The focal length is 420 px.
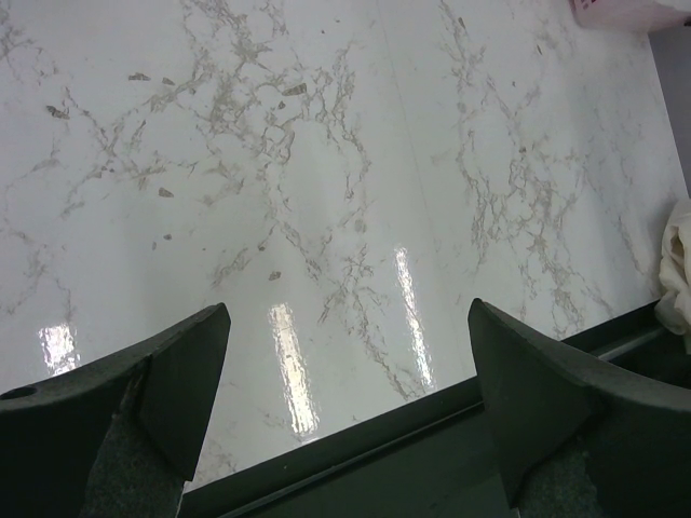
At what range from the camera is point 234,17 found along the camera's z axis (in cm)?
36.1

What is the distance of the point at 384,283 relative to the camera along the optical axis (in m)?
0.393

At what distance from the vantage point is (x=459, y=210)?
1.457 ft

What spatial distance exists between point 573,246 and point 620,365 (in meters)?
0.159

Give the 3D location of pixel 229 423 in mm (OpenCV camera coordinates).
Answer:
(-92, 123, 317)

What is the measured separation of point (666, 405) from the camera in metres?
0.061

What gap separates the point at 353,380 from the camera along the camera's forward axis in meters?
0.366

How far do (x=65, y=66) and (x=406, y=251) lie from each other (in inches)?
12.15

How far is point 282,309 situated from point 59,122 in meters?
0.208

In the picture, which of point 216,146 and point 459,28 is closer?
point 216,146

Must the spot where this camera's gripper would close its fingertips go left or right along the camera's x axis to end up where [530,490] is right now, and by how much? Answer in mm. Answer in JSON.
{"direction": "right", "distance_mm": 44}

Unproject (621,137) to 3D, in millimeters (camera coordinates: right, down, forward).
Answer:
(386, -176, 597)

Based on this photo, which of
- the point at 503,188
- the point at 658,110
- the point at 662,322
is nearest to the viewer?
the point at 503,188

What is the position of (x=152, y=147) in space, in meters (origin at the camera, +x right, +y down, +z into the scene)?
(-0.150, -0.086, 0.318)

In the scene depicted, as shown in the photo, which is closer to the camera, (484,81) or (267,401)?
(267,401)

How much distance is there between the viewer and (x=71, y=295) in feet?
0.929

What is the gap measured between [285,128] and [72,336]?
22.8 centimetres

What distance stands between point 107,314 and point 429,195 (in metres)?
0.302

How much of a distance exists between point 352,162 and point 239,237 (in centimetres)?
12.9

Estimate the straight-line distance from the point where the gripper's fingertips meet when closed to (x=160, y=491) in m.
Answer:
0.076

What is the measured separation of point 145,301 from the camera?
302mm

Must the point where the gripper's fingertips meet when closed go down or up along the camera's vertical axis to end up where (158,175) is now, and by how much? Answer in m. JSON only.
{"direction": "up", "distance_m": 0.083}

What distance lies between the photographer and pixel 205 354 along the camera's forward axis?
126 mm

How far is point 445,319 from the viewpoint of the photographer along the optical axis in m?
0.418

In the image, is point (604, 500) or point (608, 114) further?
point (608, 114)

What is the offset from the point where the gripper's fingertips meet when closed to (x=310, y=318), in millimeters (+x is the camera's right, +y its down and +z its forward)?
(-33, 30, 207)

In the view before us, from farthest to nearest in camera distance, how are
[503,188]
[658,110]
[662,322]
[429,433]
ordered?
[658,110] → [662,322] → [503,188] → [429,433]
